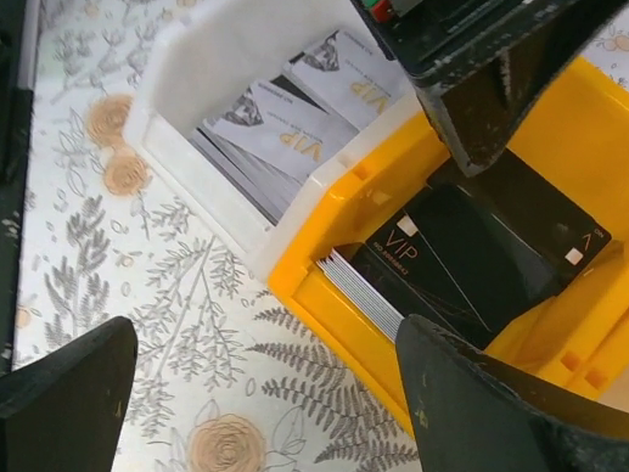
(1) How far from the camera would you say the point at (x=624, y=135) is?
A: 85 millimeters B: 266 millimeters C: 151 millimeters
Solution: B
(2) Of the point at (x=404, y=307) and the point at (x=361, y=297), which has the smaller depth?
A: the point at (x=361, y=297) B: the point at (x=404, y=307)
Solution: A
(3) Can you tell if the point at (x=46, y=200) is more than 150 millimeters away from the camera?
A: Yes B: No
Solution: A
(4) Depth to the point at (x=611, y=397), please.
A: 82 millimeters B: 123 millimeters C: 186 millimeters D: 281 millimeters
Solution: D
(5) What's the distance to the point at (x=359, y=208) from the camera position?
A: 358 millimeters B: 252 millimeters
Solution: B
